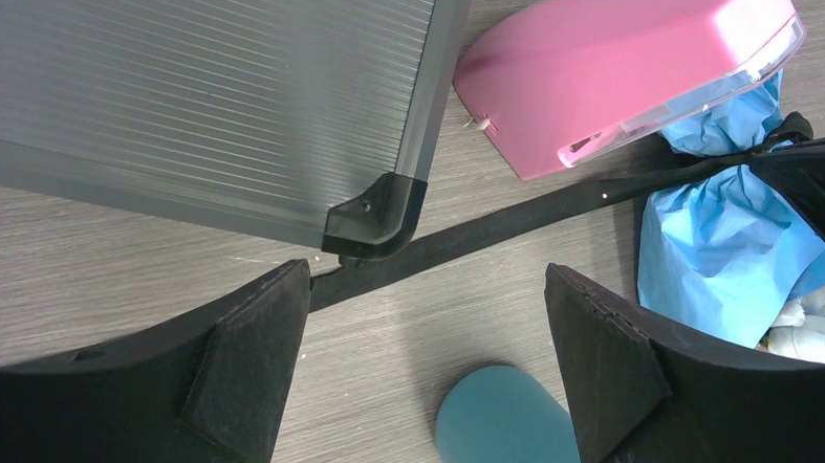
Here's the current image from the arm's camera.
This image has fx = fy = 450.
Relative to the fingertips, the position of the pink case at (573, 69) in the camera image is higher.
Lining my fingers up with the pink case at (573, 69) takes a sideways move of 3.1 inches to the right.
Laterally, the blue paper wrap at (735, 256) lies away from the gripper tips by 8.9 inches to the right.
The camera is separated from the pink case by 9.4 inches.
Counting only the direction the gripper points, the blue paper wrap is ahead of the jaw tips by 4.2 inches.
